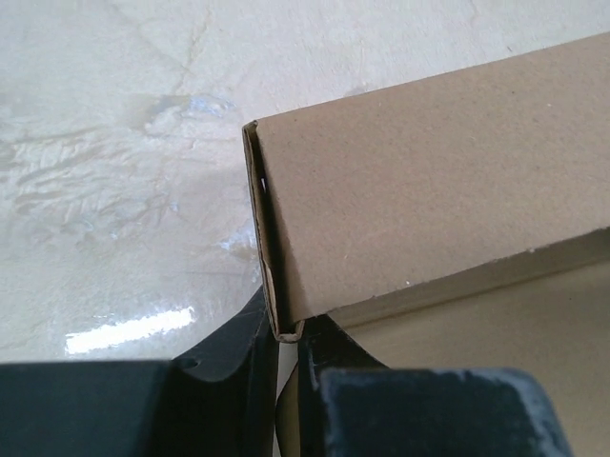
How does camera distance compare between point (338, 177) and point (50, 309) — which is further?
point (50, 309)

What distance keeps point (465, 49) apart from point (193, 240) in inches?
7.57

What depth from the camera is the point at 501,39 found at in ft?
0.740

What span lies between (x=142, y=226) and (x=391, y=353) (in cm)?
12.9

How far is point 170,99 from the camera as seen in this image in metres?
0.195

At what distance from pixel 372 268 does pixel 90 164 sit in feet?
0.528

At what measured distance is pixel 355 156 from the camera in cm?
9.6

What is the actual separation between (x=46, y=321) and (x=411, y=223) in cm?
16.1

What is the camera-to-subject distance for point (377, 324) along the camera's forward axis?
170mm

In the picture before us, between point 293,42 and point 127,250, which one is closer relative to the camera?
point 127,250

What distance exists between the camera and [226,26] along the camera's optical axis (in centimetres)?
21.1

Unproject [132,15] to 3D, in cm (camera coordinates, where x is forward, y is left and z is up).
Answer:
(20.8, 10.1, 12.2)

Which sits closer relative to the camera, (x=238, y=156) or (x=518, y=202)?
(x=518, y=202)

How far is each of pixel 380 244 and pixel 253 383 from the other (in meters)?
0.042

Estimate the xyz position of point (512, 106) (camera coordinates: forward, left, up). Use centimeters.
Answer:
(10.2, -5.6, 3.5)

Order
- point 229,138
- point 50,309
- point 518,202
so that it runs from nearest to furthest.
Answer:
point 518,202
point 50,309
point 229,138

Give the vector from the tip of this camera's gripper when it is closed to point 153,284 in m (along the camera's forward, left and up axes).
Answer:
(0.019, 0.063, 0.001)

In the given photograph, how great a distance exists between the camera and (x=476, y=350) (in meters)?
0.168

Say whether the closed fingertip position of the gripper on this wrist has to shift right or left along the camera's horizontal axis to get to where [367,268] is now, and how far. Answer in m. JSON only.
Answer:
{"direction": "right", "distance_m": 0.021}

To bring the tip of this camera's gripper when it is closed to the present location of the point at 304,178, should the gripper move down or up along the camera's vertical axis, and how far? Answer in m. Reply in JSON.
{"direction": "up", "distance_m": 0.038}

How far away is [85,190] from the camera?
177mm

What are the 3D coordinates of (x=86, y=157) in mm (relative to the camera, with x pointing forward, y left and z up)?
(182, 111, 37)

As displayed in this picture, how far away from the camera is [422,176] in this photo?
94mm

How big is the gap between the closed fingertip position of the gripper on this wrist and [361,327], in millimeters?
42

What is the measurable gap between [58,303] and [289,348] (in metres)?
0.104

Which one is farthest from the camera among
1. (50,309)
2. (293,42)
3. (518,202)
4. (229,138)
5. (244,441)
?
(293,42)

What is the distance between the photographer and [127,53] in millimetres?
200
